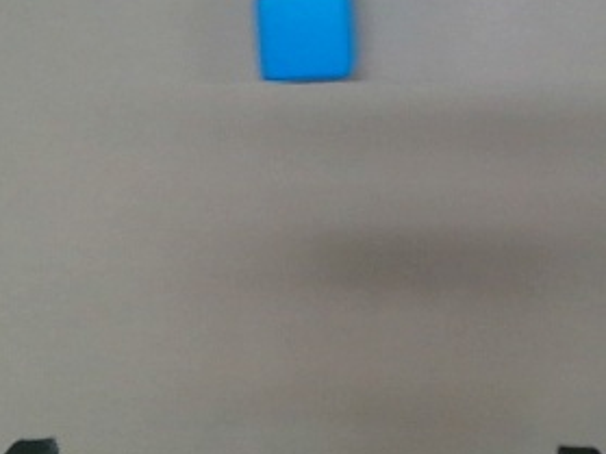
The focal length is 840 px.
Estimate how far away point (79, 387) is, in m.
0.575
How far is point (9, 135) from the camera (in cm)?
53.7
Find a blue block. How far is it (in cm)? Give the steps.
Position in the image: (305, 22)
Opposite edges: (259, 34), (352, 34)
Size in pixels = 352 - 259 = 93 px
True size: about 5.2 cm
Distance from the camera = focal length * true size / size in pixels = 840 * 5.2 / 93 = 47.0 cm
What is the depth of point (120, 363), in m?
0.569
